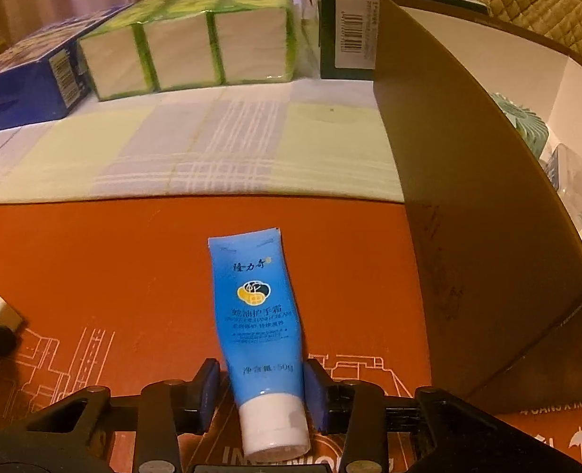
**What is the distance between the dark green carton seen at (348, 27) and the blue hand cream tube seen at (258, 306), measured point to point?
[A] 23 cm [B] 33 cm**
[B] 33 cm

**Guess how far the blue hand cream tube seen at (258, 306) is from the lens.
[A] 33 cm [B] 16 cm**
[B] 16 cm

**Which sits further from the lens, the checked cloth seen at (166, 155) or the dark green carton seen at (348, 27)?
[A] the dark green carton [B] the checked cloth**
[A] the dark green carton

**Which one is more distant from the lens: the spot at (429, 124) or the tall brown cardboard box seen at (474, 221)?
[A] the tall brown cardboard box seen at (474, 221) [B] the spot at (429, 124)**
[B] the spot at (429, 124)

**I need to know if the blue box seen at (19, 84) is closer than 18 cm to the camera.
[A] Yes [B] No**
[B] No

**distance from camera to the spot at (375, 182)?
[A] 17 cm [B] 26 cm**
[B] 26 cm

